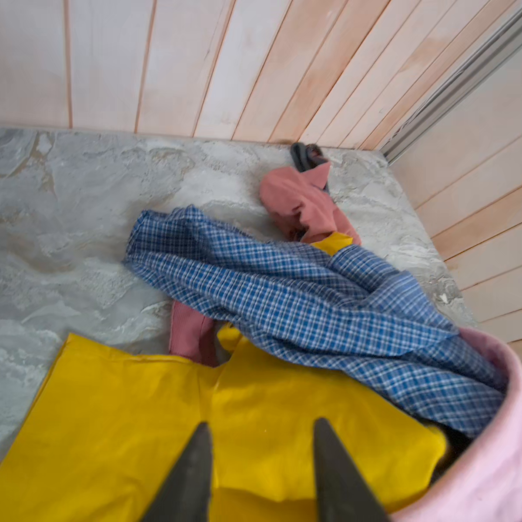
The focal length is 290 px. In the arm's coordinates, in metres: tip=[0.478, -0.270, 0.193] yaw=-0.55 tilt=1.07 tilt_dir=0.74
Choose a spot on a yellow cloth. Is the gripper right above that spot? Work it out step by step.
Yellow cloth: at (123, 429)
Where the gripper would land: (162, 447)
Gap right in the image ≈ -0.027 m
Gap up in the image ≈ 0.012 m
Image right, in the arm's axes = (cos(yaw), sin(yaw)) = (cos(-0.55), sin(-0.55)) = (0.853, -0.523)
Image up, in the arm's axes = (-sin(yaw), cos(yaw)) = (0.523, 0.853)
Move = gap right * image right + gap up * image up = -0.027 * (0.853, -0.523) + 0.012 * (0.523, 0.853) = (-0.017, 0.024) m
Goal = tip + move = (0.478, -0.270) + (-0.017, 0.024) = (0.461, -0.246) m
Distance to move = sqrt((-0.017)^2 + 0.024^2) = 0.029 m
Lined up (within 0.02 m)? 0.029 >= 0.02, so no
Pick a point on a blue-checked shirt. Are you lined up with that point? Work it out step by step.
Blue-checked shirt: at (303, 294)
Where the gripper would land: (162, 447)
Gap right in the image ≈ 0.068 m
Gap up in the image ≈ 0.090 m
Image right, in the arm's axes = (cos(yaw), sin(yaw)) = (cos(-0.55), sin(-0.55)) = (0.853, -0.523)
Image up, in the arm's axes = (-sin(yaw), cos(yaw)) = (0.523, 0.853)
Move = gap right * image right + gap up * image up = 0.068 * (0.853, -0.523) + 0.090 * (0.523, 0.853) = (0.105, 0.041) m
Goal = tip + move = (0.478, -0.270) + (0.105, 0.041) = (0.583, -0.229) m
Distance to move = sqrt(0.105^2 + 0.041^2) = 0.113 m
Lined up (within 0.02 m)? 0.113 >= 0.02, so no
